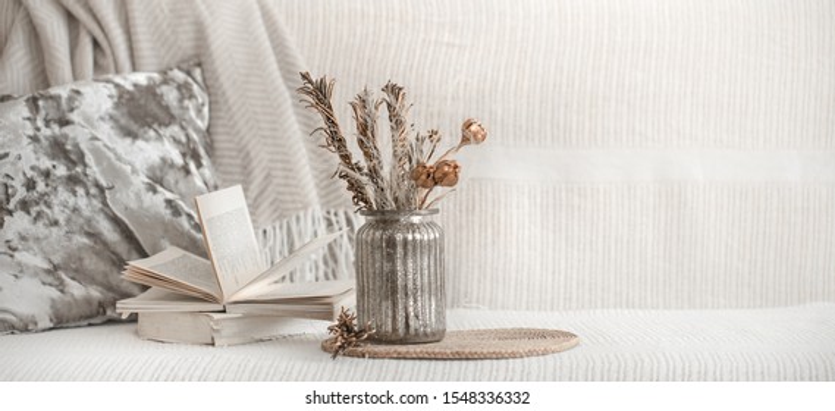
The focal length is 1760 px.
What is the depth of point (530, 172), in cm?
291.0
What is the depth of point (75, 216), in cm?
268.7
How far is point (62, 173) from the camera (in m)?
2.700
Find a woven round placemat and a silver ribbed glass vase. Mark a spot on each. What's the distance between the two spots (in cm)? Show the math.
Woven round placemat: pixel (471, 347), depth ≈ 238.9 cm
Silver ribbed glass vase: pixel (401, 276), depth ≈ 240.6 cm
Difference in the image plane ≈ 13.5 cm
Depth difference = 240.6 − 238.9 = 1.7 cm
Distance = √(difference in the image plane² + depth difference²) = √(13.5² + 1.7²) = 13.6 cm
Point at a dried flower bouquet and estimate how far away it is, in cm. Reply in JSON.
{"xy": [405, 148], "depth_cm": 245.9}
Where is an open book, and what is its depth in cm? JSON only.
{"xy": [231, 270], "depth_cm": 255.8}
